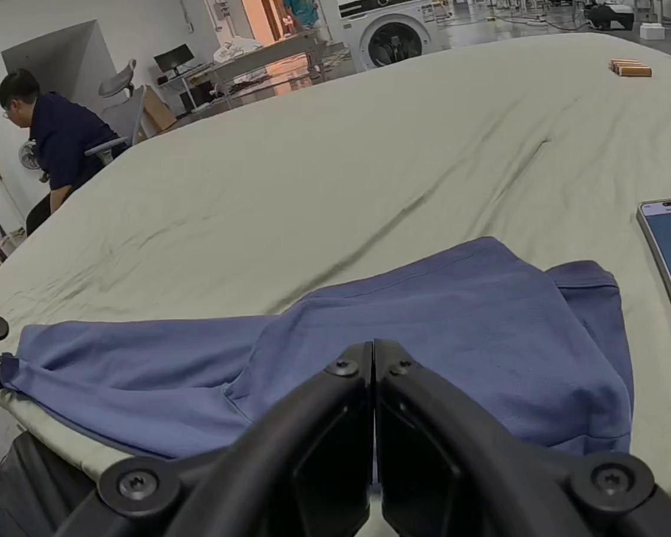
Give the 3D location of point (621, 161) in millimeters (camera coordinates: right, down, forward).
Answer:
(317, -103, 268)

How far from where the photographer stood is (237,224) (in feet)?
1.474

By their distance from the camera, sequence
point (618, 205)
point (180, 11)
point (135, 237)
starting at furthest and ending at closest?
point (180, 11) → point (135, 237) → point (618, 205)

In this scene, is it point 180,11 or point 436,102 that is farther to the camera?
point 180,11

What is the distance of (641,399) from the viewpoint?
137mm

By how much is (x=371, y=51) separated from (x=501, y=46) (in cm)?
132.0

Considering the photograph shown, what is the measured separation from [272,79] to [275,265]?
6768 millimetres

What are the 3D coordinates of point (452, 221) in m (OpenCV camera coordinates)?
(0.113, -0.043, 0.311)

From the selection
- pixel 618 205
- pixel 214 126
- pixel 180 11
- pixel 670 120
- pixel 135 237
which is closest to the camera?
pixel 618 205

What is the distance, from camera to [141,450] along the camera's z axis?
0.175 m

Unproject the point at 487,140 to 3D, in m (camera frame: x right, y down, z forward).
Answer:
(0.203, -0.168, 0.396)

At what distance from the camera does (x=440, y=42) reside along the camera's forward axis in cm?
173.4

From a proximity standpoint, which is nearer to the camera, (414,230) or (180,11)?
(414,230)

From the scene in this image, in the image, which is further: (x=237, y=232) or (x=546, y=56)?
(x=546, y=56)

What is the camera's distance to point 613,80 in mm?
408

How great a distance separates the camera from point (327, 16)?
5358 millimetres

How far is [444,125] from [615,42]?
751 mm

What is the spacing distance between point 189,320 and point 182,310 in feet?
0.142

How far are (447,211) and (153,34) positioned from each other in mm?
6948

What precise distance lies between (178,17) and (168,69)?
4.830 ft

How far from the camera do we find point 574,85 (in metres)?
0.437

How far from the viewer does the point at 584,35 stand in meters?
0.683

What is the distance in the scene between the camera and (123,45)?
13.605ft
